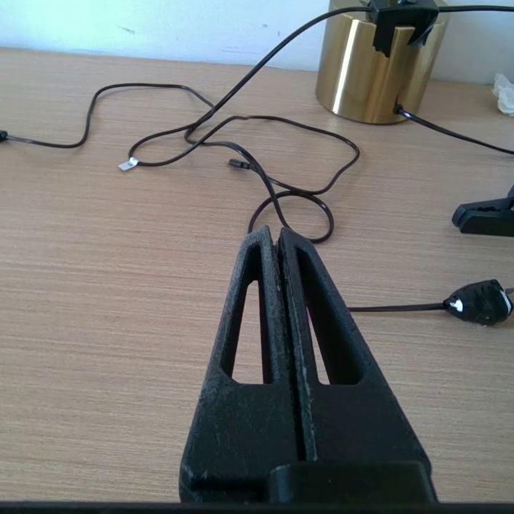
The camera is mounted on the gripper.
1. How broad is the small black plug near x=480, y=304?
approximately 3.1cm
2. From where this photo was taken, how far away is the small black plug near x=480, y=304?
approximately 32.0cm
